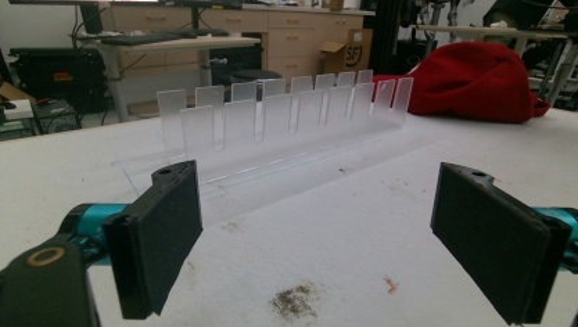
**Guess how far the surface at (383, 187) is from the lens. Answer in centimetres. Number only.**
26.6

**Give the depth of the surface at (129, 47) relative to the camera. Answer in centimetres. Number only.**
122.0

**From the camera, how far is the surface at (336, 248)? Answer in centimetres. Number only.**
19.5

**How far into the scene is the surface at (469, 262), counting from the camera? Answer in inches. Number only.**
3.4

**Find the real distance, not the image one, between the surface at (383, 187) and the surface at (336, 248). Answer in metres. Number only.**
0.095

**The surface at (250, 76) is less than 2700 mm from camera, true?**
Yes

